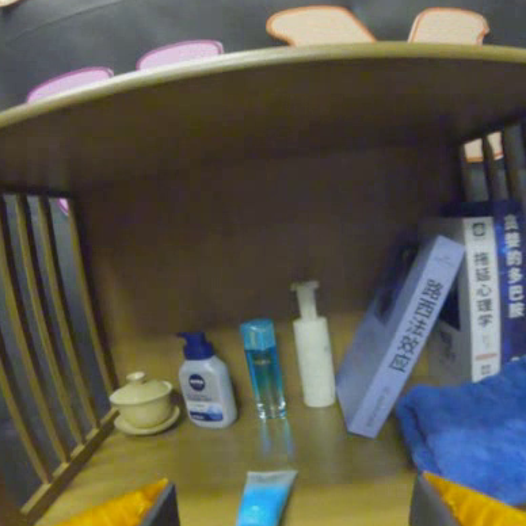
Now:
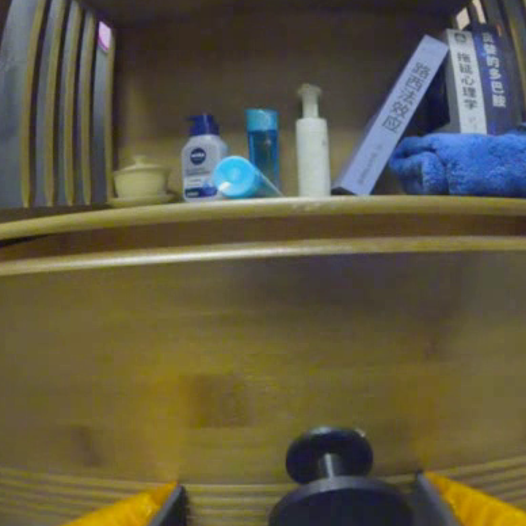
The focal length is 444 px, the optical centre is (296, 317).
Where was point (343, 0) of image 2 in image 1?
[333, 149]
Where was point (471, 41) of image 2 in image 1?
[490, 232]
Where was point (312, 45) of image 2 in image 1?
[302, 207]
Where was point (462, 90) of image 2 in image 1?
[477, 303]
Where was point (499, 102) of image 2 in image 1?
[516, 311]
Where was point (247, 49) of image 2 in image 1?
[227, 219]
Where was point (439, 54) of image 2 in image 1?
[454, 262]
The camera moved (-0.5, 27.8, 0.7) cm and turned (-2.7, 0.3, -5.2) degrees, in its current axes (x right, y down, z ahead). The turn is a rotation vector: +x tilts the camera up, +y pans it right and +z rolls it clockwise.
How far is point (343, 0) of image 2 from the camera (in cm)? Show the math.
In image 1: (333, 149)
Lens distortion: too large to triangulate
Estimated depth ~ 48.3 cm
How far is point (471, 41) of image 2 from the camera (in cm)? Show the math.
In image 1: (490, 232)
Lens distortion: too large to triangulate
Estimated depth ~ 39.7 cm
